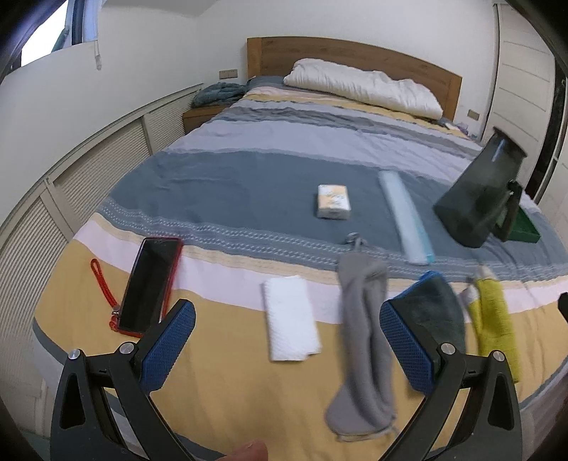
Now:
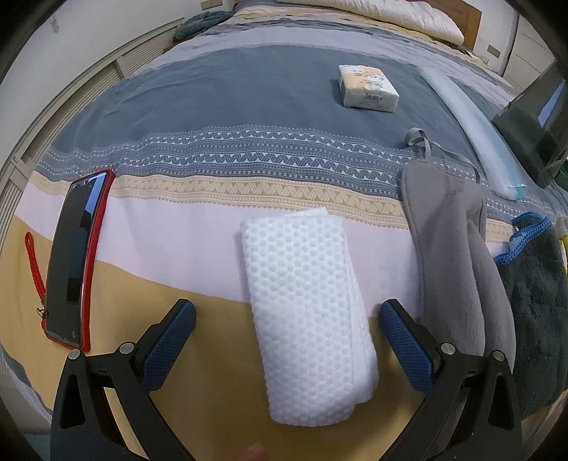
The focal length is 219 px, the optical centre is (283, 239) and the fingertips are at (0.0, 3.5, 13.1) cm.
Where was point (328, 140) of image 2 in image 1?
[304, 242]
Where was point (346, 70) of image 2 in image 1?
[321, 191]
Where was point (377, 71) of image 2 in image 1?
[341, 190]
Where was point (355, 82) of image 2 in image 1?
[325, 202]
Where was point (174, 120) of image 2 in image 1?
[216, 214]
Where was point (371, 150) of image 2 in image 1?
[325, 247]
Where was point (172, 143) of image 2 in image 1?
[223, 233]
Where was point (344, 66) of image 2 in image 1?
[322, 186]
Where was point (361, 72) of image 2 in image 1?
[331, 193]
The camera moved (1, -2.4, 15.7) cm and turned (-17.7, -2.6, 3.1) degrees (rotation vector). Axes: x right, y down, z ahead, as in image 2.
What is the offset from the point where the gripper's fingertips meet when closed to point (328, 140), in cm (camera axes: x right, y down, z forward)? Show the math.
In image 1: (304, 242)
Lens distortion: too large to triangulate
Depth by eye ~ 14.3 cm
Right of the camera ~ 3.2 cm
Down from the camera ~ -7.1 cm
Offset = (right, down, depth) - fingertips = (3.2, -7.1, 14.3) - (0.0, 3.5, 13.1) = (3.2, -10.6, 1.2) cm
Is that point where the fingertips would close? no
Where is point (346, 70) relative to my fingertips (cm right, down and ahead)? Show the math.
In image 1: (321, 191)
Lens distortion: too large to triangulate
Depth by eye ~ 16.8 cm
Right of the camera ~ 6.4 cm
Down from the camera ~ -17.4 cm
Offset = (right, down, depth) - fingertips = (6.4, -17.4, 16.8) - (0.0, 3.5, 13.1) = (6.4, -20.9, 3.7) cm
Is that point where the fingertips would close? no
